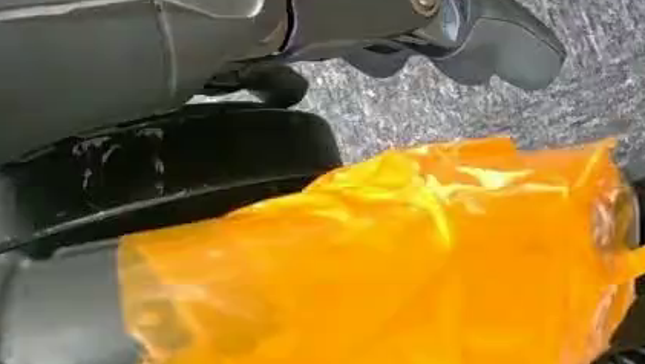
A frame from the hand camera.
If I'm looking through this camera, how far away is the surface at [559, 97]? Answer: From the viewpoint of this photo, the surface at [559, 97] is 56.8 cm away.
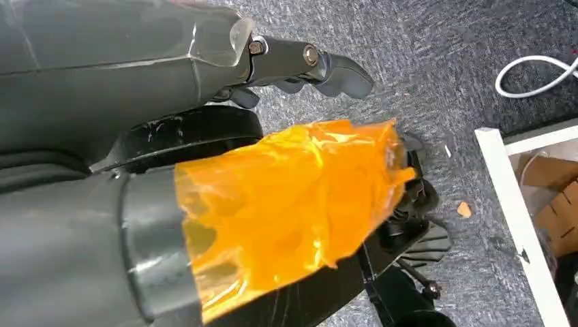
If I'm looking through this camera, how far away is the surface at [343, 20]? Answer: From the viewpoint of this photo, the surface at [343, 20] is 58.8 cm away.
